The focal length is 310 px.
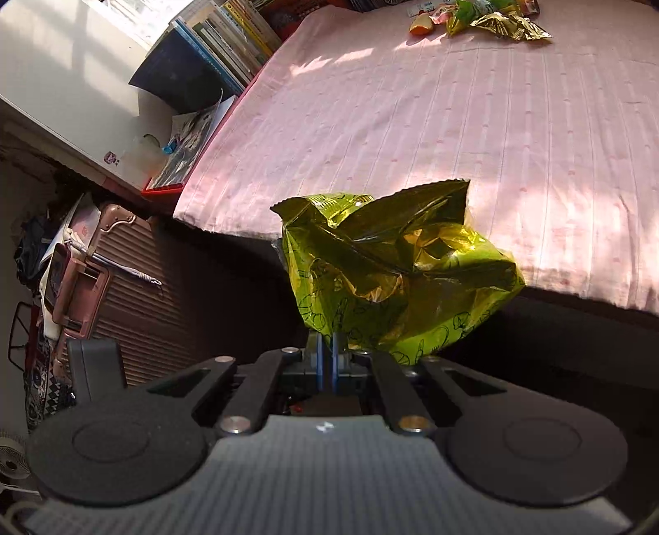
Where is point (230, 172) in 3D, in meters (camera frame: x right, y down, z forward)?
(-0.160, -0.150, 0.477)

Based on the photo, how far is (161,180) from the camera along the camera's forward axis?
1.915 feet

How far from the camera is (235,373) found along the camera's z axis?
8.5cm

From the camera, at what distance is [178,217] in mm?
443

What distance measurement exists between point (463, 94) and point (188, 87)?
0.580 metres

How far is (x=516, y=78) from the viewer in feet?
0.812

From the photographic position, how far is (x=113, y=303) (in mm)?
603

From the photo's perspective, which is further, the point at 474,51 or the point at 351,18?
the point at 351,18

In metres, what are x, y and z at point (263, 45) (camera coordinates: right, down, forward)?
(-0.159, -0.548, 0.621)

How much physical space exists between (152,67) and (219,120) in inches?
9.71

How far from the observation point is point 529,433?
0.148 ft

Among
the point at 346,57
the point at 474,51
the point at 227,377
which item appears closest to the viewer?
the point at 227,377

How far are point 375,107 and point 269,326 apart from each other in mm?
818

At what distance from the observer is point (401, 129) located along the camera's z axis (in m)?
0.310

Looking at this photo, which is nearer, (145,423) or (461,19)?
(145,423)

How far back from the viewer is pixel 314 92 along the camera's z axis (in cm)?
44.8

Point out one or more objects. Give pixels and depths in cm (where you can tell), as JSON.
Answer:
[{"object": "crumpled yellow-green foil snack bag", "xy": [395, 280]}, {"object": "books", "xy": [222, 41], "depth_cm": 52.6}]

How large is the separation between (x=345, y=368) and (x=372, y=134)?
30.4 cm
